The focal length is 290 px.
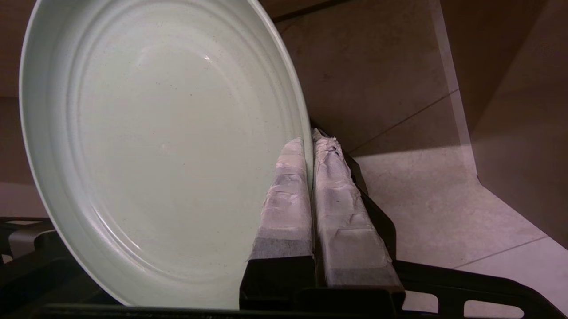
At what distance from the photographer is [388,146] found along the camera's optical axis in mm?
644

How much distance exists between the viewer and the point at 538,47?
0.238m

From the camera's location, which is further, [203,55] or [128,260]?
[128,260]

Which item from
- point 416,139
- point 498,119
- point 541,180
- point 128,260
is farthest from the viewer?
point 416,139

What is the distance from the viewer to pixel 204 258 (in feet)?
0.581

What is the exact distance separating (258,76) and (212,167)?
61 mm

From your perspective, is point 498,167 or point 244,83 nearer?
point 244,83

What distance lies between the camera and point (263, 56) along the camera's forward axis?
0.448 ft

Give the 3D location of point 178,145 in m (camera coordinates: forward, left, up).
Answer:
(0.175, 0.065, 0.009)

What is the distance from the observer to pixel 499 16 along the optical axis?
0.303m

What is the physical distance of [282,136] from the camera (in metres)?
0.145

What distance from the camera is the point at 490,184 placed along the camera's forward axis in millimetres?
478

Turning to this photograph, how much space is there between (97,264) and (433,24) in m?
0.673

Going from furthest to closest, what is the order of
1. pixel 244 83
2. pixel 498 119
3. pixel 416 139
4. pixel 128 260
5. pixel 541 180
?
pixel 416 139
pixel 498 119
pixel 541 180
pixel 128 260
pixel 244 83

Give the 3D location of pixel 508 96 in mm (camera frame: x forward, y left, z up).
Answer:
(321, -253, 72)

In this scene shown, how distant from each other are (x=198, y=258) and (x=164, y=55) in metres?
0.123

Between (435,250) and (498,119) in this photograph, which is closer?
(498,119)

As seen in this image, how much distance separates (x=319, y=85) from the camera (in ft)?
2.241

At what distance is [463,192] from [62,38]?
683 millimetres

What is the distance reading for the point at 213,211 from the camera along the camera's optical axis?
17.5 centimetres

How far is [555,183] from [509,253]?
41.9 centimetres

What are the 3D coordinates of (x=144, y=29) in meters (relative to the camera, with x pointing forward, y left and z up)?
(0.159, 0.078, 0.073)

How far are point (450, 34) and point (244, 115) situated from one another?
53.7 cm
